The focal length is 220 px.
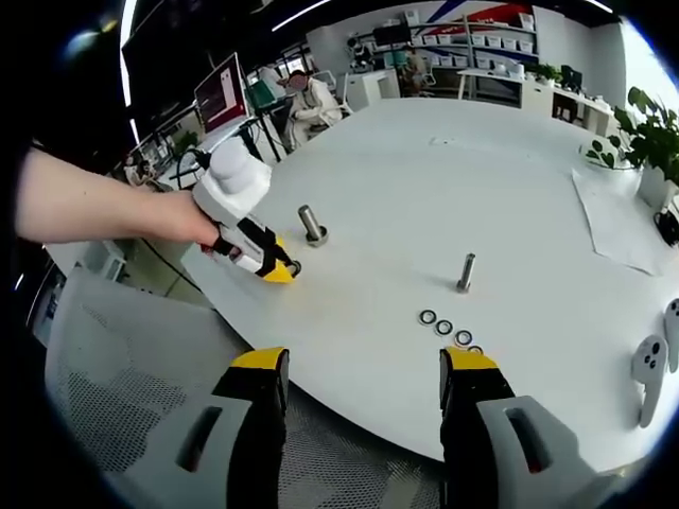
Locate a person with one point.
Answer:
(308, 101)

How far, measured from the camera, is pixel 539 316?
187mm

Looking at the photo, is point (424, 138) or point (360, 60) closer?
point (424, 138)

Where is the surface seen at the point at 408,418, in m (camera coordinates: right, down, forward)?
(0.051, 0.159, 0.167)

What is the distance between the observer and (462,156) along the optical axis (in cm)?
43.7

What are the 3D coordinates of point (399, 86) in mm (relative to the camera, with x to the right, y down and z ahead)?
(818, -3105, 3296)

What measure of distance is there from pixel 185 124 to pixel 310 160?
4.53 metres

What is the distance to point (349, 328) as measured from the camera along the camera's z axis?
249 mm

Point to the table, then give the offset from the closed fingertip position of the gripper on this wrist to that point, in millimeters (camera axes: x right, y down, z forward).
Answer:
(477, 181), offset (220, -189, 237)

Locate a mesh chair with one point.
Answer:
[116,404]

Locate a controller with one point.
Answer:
[648,366]

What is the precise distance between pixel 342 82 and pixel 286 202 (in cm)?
238.9

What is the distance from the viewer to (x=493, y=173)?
374mm

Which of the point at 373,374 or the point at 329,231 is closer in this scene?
the point at 373,374

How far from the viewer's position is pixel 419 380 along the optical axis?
19.1 centimetres

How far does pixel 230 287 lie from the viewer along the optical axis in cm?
34.4

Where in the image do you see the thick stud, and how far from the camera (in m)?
[310,225], 0.328 m

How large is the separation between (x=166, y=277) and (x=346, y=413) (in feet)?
9.34

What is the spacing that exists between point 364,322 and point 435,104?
96.2 cm

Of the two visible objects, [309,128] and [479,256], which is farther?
[309,128]

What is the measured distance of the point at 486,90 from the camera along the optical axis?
3294mm

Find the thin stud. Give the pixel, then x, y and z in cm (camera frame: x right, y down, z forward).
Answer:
(466, 274), at (11.8, 2.3, 21.8)

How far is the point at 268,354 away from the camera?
0.318ft
